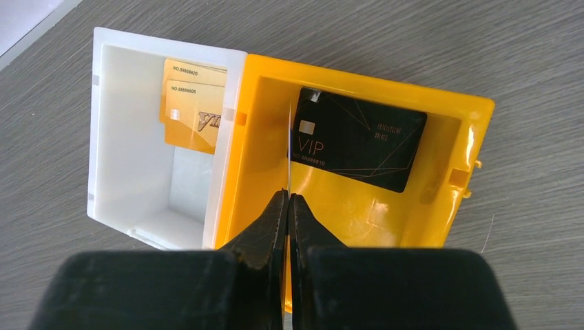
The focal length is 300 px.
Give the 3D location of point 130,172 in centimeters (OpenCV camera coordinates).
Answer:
(-13.6, 0.5, 24.6)

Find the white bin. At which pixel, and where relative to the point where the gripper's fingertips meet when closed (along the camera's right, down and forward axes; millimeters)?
(131, 172), offset (-132, -11, 98)

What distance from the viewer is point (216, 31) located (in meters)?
0.254

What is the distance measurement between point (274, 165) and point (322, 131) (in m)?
0.041

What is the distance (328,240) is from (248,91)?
0.103 metres

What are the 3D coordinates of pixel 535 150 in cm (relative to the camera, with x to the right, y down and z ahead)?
(14.9, -0.9, 18.2)

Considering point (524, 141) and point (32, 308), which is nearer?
point (524, 141)

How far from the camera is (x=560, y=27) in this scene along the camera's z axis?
169 millimetres

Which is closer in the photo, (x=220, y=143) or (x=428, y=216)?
(x=428, y=216)

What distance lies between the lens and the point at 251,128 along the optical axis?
0.543 ft

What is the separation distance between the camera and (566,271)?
18.6 cm

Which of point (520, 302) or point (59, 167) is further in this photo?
point (59, 167)

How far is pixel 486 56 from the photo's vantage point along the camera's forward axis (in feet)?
0.604

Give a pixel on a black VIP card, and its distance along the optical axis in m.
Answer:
(359, 141), 0.201 m

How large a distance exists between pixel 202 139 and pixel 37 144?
11.34 inches

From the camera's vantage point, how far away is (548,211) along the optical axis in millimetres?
184

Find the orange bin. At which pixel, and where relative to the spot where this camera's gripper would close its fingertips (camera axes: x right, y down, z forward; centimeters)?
[386, 207], offset (7.1, 1.3, 6.9)

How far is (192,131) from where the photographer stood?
24.4cm

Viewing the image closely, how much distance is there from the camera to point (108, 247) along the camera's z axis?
0.353 m

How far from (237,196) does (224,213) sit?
0.046ft
